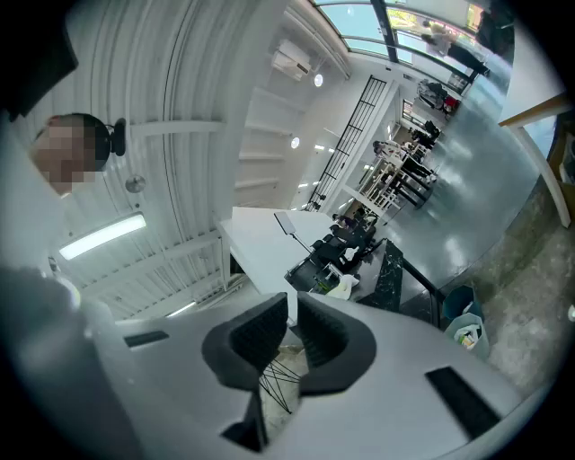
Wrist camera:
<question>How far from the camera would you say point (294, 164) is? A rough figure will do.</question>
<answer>Around 802 cm.</answer>
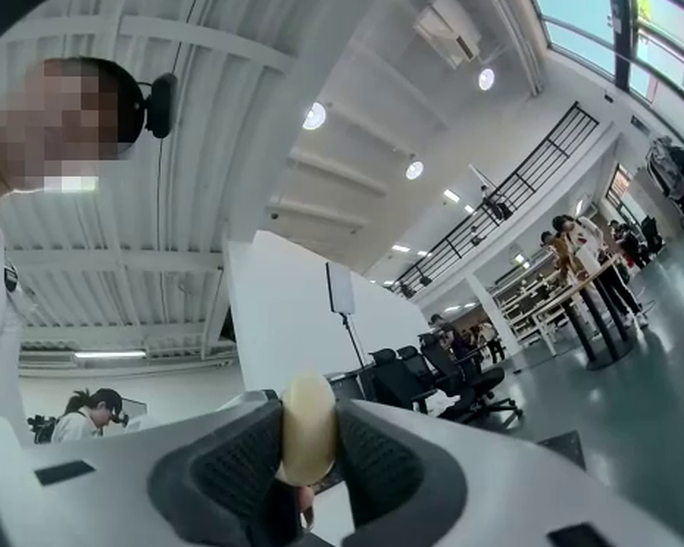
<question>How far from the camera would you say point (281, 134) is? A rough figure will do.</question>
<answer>Around 141 cm.</answer>
